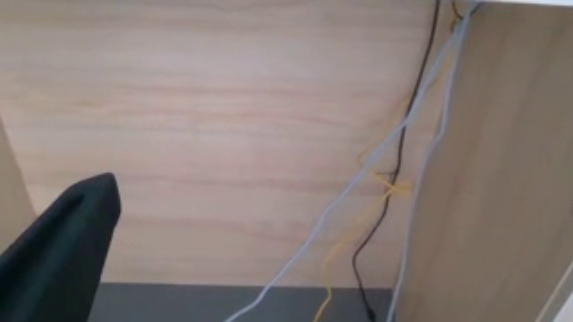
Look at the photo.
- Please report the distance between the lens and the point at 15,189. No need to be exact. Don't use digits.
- one hundred nine centimetres
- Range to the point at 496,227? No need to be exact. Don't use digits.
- seventy-three centimetres
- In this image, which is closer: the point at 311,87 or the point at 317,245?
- the point at 311,87
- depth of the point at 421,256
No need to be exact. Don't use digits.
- one hundred six centimetres
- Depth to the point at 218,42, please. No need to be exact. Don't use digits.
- ninety-four centimetres
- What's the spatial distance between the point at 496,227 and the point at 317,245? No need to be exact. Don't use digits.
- fifty-three centimetres
